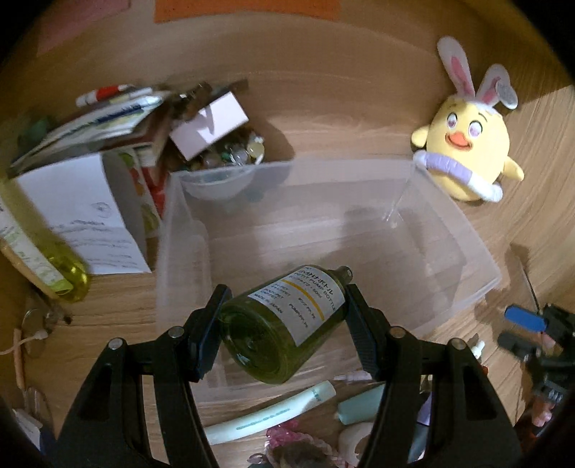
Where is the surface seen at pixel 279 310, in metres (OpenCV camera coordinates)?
(-0.003, 0.031, 0.085)

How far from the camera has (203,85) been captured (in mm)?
171

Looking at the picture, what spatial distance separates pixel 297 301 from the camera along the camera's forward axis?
0.300ft

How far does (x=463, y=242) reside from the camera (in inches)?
6.59

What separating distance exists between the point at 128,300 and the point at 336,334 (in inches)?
7.73

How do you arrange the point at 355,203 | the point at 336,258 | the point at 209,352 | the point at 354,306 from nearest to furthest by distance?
the point at 209,352, the point at 354,306, the point at 336,258, the point at 355,203

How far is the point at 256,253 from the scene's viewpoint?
0.212 m

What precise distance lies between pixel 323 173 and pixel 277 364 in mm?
165

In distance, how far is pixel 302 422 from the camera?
0.396 feet

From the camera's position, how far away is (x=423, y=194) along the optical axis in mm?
217

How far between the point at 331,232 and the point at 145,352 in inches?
8.11

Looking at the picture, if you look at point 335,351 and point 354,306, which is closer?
point 354,306

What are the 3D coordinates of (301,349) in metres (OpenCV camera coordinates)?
(0.006, 0.048, 0.082)

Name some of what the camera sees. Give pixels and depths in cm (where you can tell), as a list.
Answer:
- clear plastic bin (467, 248)
- green pump bottle (284, 324): 8.1 cm
- yellow-green spray bottle (50, 266)

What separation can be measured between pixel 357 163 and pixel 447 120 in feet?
0.740

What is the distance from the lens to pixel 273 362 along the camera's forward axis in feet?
0.267

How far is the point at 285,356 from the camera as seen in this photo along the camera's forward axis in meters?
0.077
